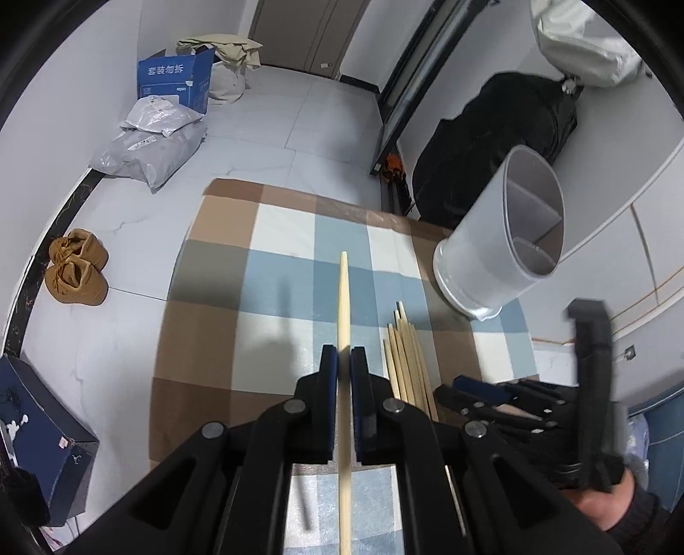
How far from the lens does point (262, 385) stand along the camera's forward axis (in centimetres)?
16.4

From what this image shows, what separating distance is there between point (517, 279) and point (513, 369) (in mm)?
138

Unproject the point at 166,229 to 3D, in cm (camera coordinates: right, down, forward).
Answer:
(-46.1, -16.8, 57.6)

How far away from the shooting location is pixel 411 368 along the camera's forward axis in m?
0.21

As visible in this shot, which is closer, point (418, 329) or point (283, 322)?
point (283, 322)

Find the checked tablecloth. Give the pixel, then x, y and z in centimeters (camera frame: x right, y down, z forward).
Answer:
(282, 256), at (-4.9, -3.1, 22.1)

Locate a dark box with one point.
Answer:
(43, 436)

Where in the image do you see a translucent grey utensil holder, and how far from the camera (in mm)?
[483,256], 211 mm

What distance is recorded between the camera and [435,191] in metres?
0.51

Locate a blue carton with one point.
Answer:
(175, 81)

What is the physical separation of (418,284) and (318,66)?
6.808 ft

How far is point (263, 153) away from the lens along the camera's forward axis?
844 mm

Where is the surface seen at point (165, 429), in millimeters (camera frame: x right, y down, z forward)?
(-111, 87, 123)

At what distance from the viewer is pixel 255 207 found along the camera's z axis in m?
0.23

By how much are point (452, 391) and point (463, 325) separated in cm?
10.4

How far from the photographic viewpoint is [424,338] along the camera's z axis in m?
0.24

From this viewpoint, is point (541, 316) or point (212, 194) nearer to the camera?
point (212, 194)

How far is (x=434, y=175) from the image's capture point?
508 millimetres

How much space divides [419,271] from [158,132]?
881mm

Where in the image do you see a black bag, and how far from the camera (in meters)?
[492,141], 0.354 meters

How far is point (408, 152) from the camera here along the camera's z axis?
950 mm

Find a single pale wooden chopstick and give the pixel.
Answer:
(344, 290)
